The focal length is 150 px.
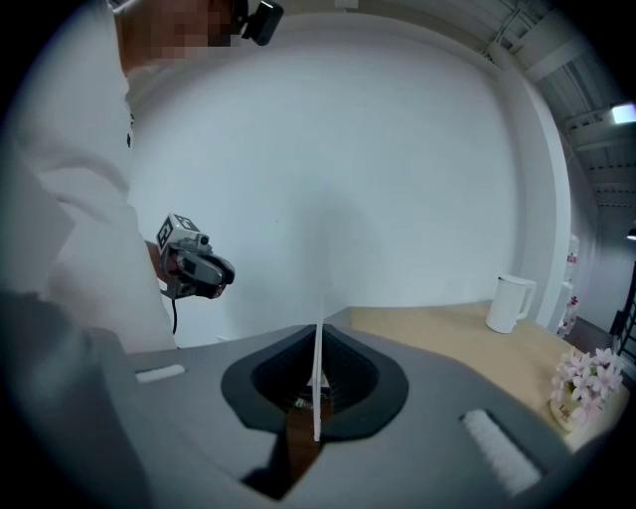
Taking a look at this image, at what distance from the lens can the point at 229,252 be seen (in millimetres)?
721

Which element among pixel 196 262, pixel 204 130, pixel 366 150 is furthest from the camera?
pixel 204 130

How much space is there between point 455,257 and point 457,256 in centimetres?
1.4

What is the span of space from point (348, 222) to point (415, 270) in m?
0.396

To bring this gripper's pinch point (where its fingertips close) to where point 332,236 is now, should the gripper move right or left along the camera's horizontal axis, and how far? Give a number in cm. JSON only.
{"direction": "right", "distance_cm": 6.6}

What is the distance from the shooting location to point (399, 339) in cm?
44.8

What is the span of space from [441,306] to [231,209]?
1205 mm

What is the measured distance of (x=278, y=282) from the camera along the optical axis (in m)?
0.715

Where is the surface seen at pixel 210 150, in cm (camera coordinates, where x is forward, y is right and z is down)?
(65.0, -62.2, -58.3)

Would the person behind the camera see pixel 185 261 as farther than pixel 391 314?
No

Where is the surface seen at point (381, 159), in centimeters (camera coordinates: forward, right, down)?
(57.4, 27.5, -41.0)

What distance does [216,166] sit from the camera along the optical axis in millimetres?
661

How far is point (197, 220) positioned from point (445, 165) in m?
1.346

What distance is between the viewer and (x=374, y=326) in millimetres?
533

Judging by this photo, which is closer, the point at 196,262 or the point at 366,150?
the point at 196,262

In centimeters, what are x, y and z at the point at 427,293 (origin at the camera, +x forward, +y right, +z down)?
(64.4, 54.7, 20.8)

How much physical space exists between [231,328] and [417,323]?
1019 millimetres

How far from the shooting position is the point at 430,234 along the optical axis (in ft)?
1.971

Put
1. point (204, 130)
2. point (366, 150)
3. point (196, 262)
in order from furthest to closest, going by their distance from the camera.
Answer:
1. point (204, 130)
2. point (366, 150)
3. point (196, 262)

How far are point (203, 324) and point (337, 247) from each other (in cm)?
103.9

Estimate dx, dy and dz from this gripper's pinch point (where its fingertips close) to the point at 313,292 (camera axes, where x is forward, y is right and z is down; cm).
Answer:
(59.7, -1.9, 14.1)

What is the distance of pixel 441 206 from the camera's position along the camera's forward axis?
0.573 meters

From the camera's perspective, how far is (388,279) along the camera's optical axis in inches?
25.80

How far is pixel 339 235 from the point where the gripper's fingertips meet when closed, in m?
0.565

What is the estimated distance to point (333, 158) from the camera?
0.596 metres

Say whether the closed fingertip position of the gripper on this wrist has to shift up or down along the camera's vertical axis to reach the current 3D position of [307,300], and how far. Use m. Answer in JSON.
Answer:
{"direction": "down", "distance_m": 0.184}

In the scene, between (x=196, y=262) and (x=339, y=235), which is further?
(x=339, y=235)
